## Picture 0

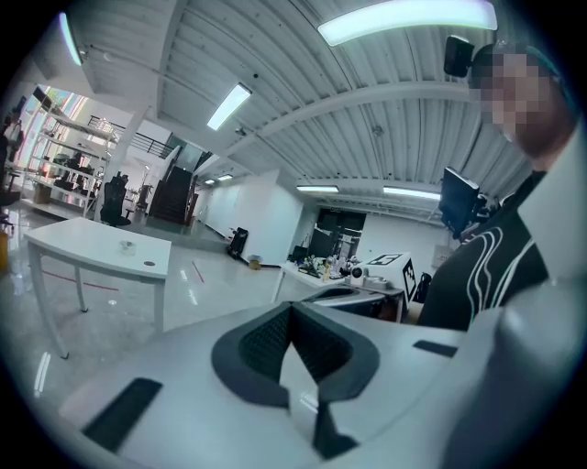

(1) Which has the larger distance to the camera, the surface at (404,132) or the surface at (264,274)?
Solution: The surface at (264,274).
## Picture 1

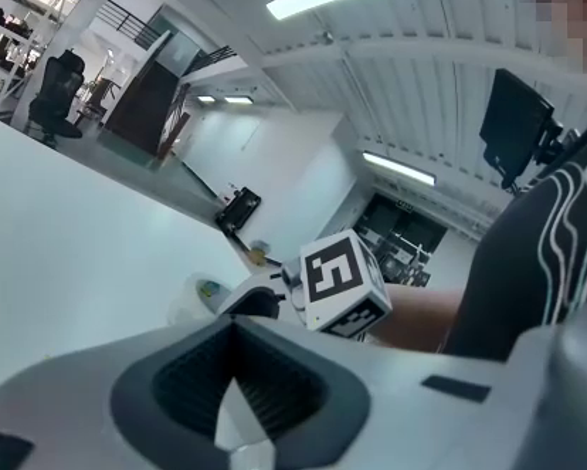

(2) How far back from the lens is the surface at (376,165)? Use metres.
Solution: 4.11 m.
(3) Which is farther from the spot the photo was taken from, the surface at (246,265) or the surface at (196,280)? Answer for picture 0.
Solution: The surface at (246,265).
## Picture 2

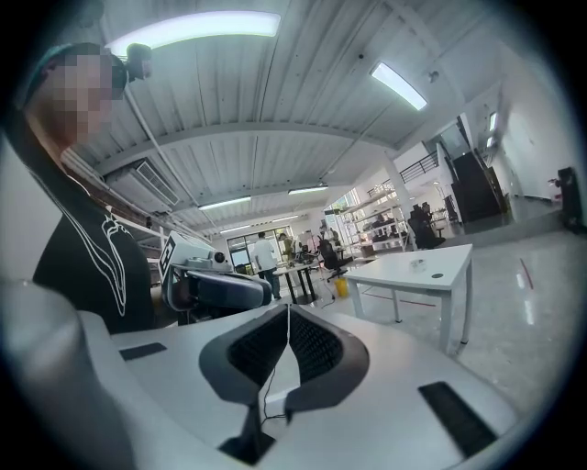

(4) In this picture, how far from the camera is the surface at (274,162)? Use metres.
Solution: 2.67 m.
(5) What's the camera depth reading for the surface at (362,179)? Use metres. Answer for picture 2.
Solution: 4.14 m.
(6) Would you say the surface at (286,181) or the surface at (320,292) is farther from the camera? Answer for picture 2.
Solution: The surface at (286,181).
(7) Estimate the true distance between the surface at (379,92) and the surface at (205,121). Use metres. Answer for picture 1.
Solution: 5.09 m.
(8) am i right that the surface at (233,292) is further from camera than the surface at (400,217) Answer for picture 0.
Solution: No.
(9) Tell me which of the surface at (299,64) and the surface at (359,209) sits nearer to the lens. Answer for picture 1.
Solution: The surface at (299,64).
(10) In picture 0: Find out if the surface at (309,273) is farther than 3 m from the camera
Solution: No.
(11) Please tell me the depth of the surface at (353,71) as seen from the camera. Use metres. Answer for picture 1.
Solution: 2.25 m.
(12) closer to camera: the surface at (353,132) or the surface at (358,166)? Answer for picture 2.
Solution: The surface at (353,132).
